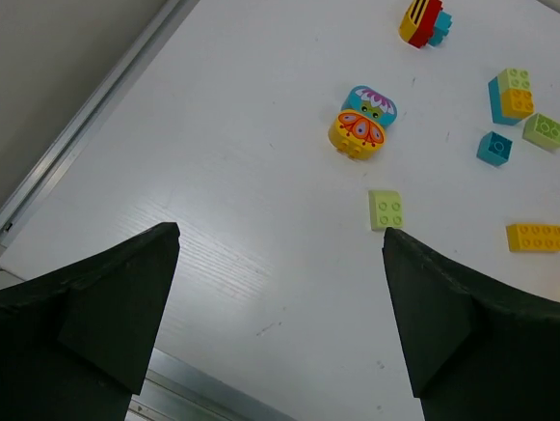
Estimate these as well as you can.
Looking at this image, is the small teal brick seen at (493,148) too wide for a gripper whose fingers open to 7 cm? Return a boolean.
false
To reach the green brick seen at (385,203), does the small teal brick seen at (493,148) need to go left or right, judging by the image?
left
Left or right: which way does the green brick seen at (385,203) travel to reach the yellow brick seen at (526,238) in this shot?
right
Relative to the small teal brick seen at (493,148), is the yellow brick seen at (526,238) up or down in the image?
down
